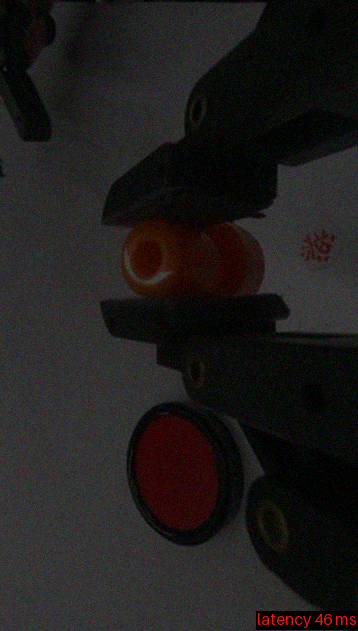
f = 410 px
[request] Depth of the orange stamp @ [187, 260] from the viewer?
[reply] 0.094 m
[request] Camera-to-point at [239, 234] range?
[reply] 0.103 m
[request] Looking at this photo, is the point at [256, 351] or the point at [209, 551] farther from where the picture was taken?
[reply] the point at [209, 551]
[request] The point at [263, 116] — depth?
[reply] 0.061 m
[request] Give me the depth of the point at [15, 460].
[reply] 0.328 m
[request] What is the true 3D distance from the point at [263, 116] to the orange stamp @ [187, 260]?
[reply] 0.040 m
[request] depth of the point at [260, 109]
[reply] 0.058 m
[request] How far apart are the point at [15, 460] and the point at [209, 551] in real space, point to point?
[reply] 0.189 m
